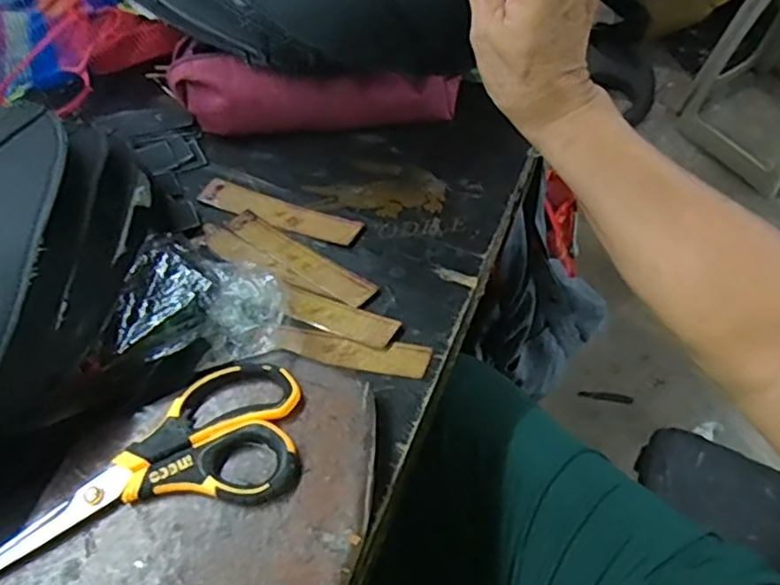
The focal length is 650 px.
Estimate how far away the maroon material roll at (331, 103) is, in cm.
51.6
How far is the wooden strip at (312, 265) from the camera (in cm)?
46.9
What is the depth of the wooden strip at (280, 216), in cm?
49.2
